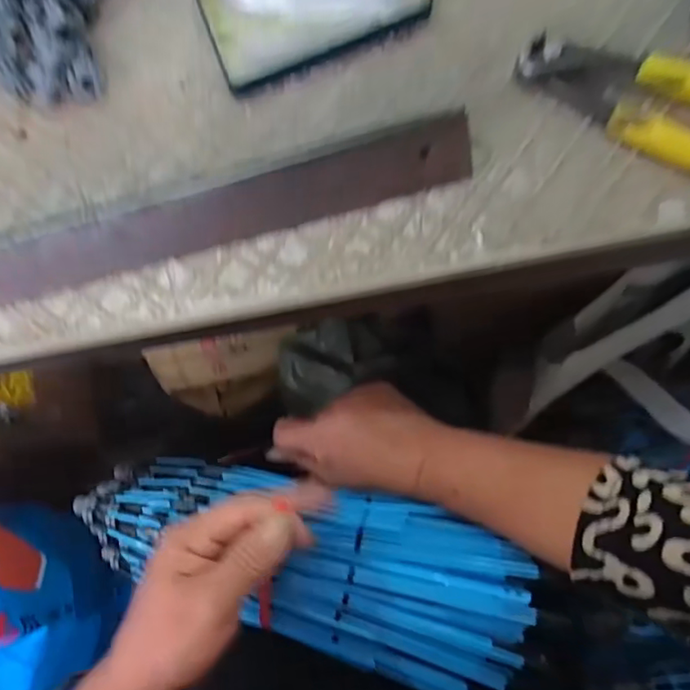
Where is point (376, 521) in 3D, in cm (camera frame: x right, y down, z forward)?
(1.8, 11.8, 36.8)

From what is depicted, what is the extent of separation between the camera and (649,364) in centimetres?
82.3

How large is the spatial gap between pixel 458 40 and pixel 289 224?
0.15m

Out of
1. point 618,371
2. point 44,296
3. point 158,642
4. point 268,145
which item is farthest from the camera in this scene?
point 618,371

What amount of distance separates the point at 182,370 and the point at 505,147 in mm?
734

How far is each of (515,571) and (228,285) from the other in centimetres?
23.4

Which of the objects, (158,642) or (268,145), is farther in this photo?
(268,145)

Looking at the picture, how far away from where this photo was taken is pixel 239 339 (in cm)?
94.7

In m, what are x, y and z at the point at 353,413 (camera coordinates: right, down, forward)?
(0.003, 0.051, 0.398)

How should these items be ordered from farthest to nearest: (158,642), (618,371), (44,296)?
(618,371), (44,296), (158,642)

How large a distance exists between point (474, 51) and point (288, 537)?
30.0 cm

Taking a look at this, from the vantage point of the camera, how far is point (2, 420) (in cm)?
92.4

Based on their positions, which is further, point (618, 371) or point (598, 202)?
point (618, 371)

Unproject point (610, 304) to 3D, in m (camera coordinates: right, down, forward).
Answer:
(0.273, -0.032, 0.677)

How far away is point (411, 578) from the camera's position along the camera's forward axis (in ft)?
1.10

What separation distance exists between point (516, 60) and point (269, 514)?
11.43 inches

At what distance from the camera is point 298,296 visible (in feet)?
1.10

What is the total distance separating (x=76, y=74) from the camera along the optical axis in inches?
14.34

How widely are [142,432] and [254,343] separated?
0.29 meters

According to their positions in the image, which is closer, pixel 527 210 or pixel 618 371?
pixel 527 210

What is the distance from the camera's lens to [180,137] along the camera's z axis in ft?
1.22

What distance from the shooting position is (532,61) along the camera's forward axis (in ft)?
1.20

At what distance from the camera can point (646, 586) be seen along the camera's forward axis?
28.8 cm
